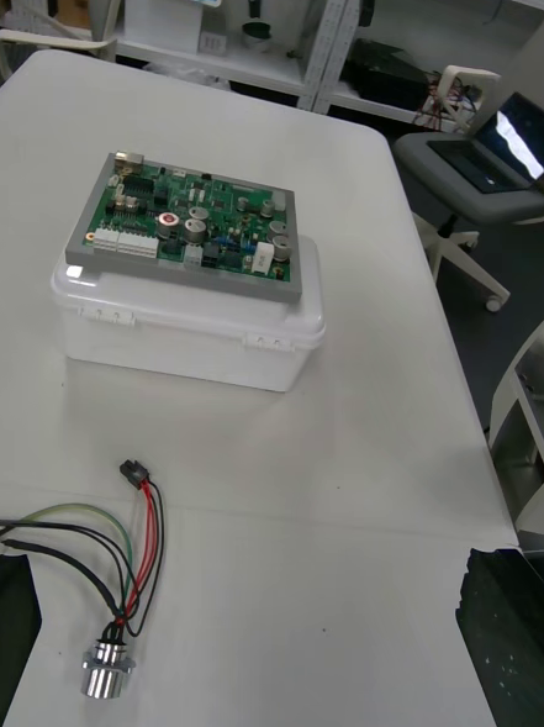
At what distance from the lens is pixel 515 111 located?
172.0 centimetres

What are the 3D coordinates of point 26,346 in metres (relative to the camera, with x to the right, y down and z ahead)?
(-0.247, -0.018, 0.480)

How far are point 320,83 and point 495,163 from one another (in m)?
1.343

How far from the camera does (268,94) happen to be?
269.7 centimetres

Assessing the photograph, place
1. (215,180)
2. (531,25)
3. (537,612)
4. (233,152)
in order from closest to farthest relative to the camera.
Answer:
(537,612)
(215,180)
(233,152)
(531,25)

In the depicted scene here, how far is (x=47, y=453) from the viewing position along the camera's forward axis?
41.7 centimetres

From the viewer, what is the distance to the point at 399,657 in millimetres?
389

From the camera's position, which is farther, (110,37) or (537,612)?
(110,37)

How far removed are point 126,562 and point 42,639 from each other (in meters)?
0.073

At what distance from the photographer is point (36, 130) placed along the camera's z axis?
72.5cm

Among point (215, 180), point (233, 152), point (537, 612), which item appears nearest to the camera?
point (537, 612)

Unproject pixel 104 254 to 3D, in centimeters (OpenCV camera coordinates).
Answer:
(-13.3, -8.6, 37.8)

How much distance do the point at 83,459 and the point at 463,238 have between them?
201.5 cm

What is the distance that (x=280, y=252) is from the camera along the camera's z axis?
0.428 metres

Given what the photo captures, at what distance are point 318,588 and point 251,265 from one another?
276 mm

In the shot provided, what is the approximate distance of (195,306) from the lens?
413 mm

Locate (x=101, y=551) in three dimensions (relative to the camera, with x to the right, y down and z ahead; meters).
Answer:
(-0.134, 0.148, 0.381)

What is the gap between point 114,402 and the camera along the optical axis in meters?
0.466

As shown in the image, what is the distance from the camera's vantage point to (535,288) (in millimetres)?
2158

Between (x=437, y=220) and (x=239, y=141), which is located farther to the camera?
(x=437, y=220)

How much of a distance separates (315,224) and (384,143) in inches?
16.87

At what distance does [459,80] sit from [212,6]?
127.1 cm

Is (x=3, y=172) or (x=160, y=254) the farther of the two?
(x=3, y=172)
